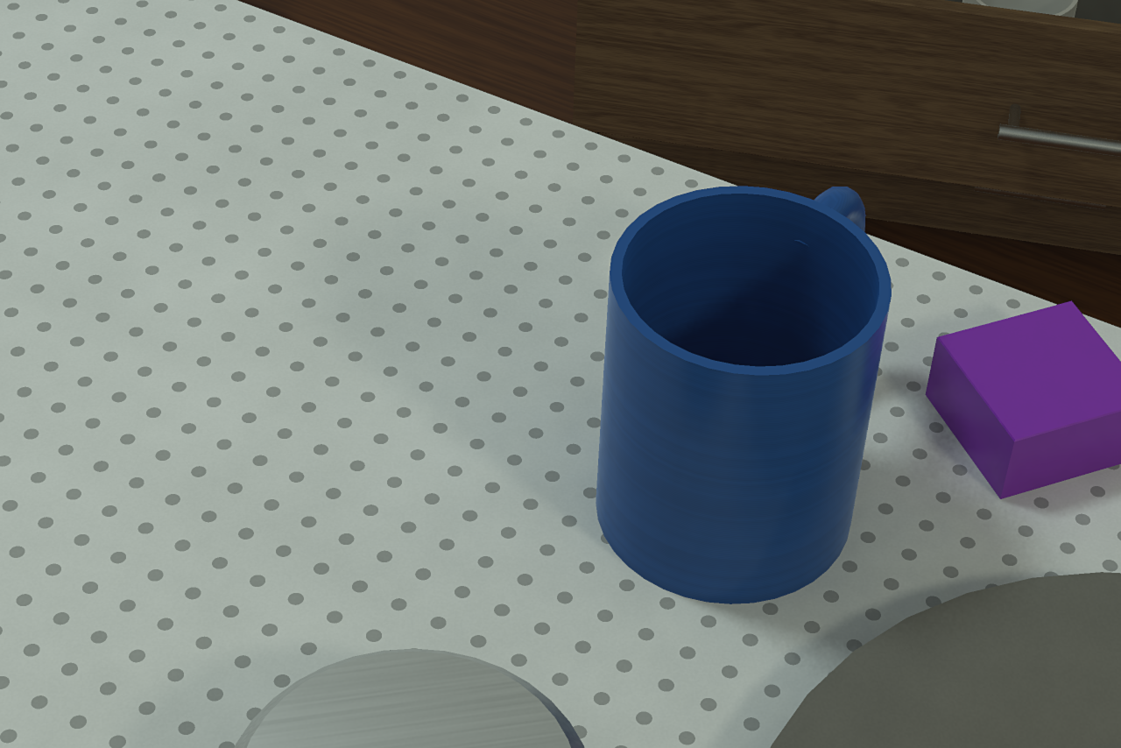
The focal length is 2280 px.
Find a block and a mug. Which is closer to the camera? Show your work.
Block: at (1030, 398), depth ≈ 62.3 cm
Mug: at (729, 436), depth ≈ 55.4 cm
Comparison: 55.4 < 62.3
Closer: mug
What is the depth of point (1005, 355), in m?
0.634
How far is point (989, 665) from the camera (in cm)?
57.1
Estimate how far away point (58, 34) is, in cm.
76.7
